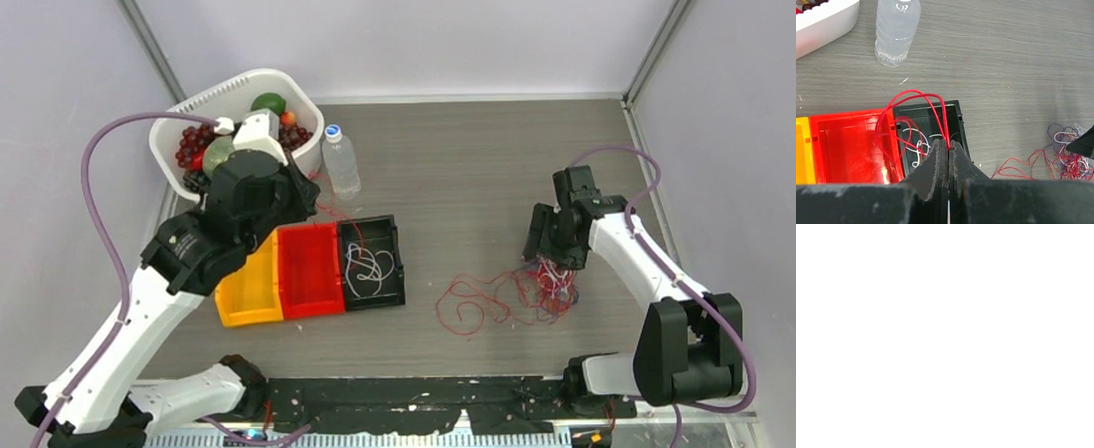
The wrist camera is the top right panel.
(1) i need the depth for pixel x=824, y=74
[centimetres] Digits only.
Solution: 43.5
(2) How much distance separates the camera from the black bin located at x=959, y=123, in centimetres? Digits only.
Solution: 41.9
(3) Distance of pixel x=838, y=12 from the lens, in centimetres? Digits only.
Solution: 35.1
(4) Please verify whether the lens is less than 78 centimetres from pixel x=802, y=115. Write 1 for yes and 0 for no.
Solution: 1
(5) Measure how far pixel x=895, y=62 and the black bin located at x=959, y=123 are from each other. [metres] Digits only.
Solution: 0.177
